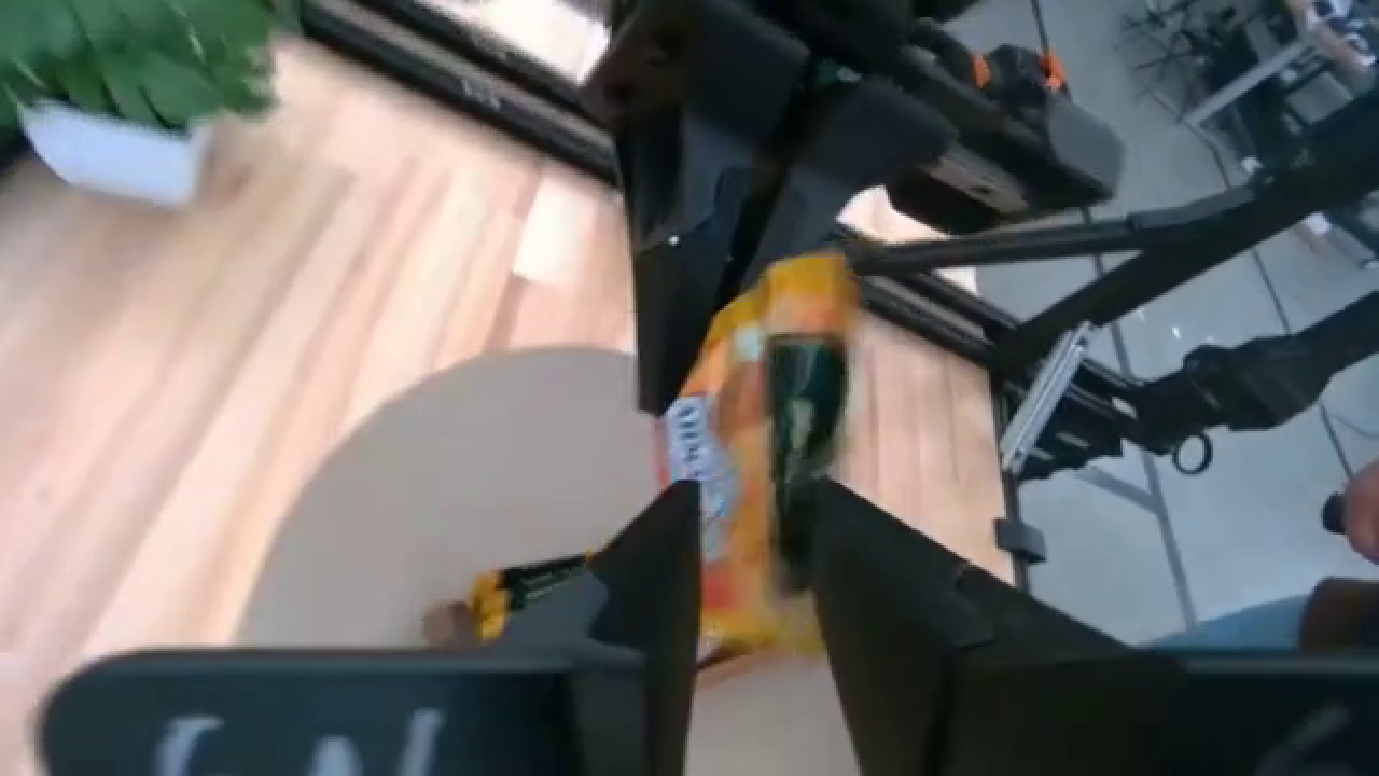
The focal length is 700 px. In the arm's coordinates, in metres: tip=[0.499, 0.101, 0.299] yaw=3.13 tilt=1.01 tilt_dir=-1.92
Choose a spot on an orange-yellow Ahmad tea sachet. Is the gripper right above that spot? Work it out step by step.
Orange-yellow Ahmad tea sachet: pixel (755, 417)
Going straight down, the gripper lands at: (708, 550)
Gap right in the picture ≈ 0.004 m
Gap up in the picture ≈ 0.022 m
Picture right, in the arm's axes = (cos(yaw), sin(yaw)) = (cos(3.13), sin(3.13)) = (-1.000, 0.012)
Picture up, in the arm's axes = (-sin(yaw), cos(yaw)) = (-0.012, -1.000)
Move = gap right * picture right + gap up * picture up = 0.004 * (-1.000, 0.012) + 0.022 * (-0.012, -1.000) = (-0.004, -0.022) m
Goal = tip + move = (0.499, 0.101) + (-0.004, -0.022) = (0.495, 0.079) m
Length of the move = sqrt((-0.004)^2 + (-0.022)^2) = 0.022 m
Lined up (within 0.02 m)? 0.022 >= 0.02, so no
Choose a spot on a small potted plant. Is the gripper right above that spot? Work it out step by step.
Small potted plant: pixel (121, 67)
Going straight down, the gripper lands at: (708, 550)
Gap right in the picture ≈ -0.193 m
Gap up in the picture ≈ 0.229 m
Picture right, in the arm's axes = (cos(yaw), sin(yaw)) = (cos(3.13), sin(3.13)) = (-1.000, 0.012)
Picture up, in the arm's axes = (-sin(yaw), cos(yaw)) = (-0.012, -1.000)
Move = gap right * picture right + gap up * picture up = -0.193 * (-1.000, 0.012) + 0.229 * (-0.012, -1.000) = (0.190, -0.231) m
Goal = tip + move = (0.499, 0.101) + (0.190, -0.231) = (0.689, -0.130) m
Length of the move = sqrt(0.190^2 + (-0.231)^2) = 0.299 m
Lined up (within 0.02 m)? 0.299 >= 0.02, so no
